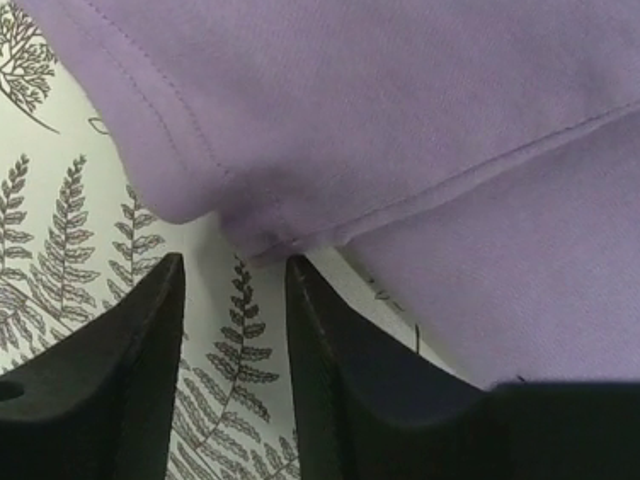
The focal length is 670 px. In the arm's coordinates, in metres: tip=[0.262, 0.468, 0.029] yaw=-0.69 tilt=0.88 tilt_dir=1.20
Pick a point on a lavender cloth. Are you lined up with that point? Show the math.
Lavender cloth: at (395, 14)
Going straight down, the gripper lands at: (247, 263)
Error right in the picture ≈ 0.037 m
Error up in the picture ≈ 0.051 m
Picture right, in the arm's axes = (cos(yaw), sin(yaw)) = (cos(-0.69), sin(-0.69)) = (0.771, -0.637)
Picture up, in the arm's axes = (-sin(yaw), cos(yaw)) = (0.637, 0.771)
Move = error right × picture right + error up × picture up = 0.037 × (0.771, -0.637) + 0.051 × (0.637, 0.771) = (0.061, 0.016) m
Target = tip + move = (0.262, 0.468) + (0.061, 0.016) = (0.323, 0.484) m
Distance to move = √(0.061² + 0.016²) = 0.063 m
Lined up (within 0.02 m)? 0.063 ≥ 0.02, so no
